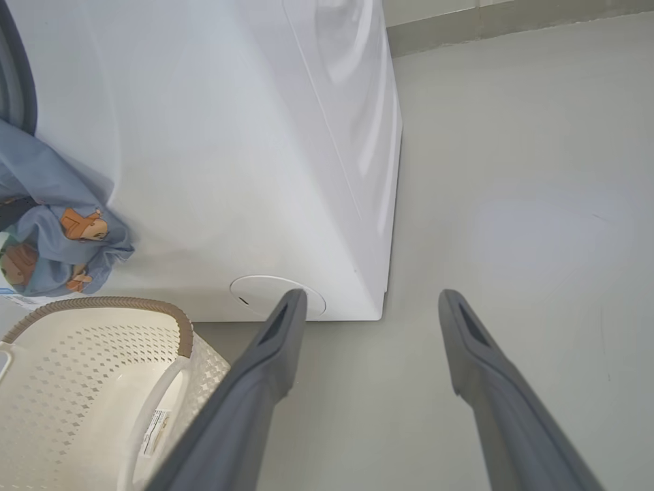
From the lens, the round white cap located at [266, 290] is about 0.372 m away.
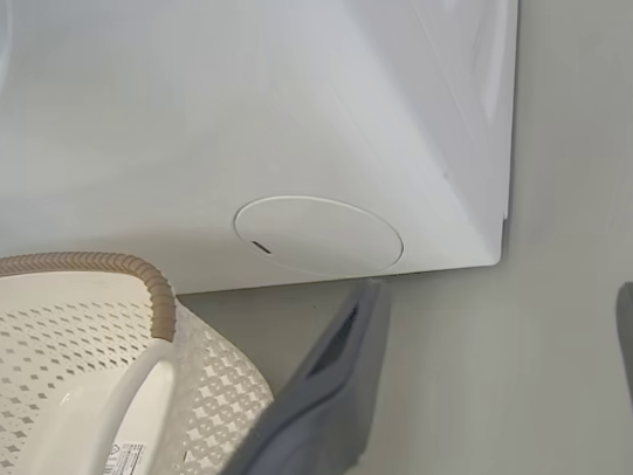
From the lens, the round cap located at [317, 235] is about 0.391 m away.
